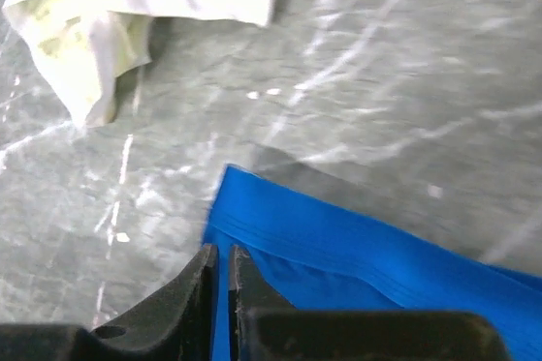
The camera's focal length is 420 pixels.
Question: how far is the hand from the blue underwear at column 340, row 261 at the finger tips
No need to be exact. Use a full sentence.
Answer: The straight-line distance between the gripper tips and the blue underwear at column 340, row 261 is 7 centimetres.

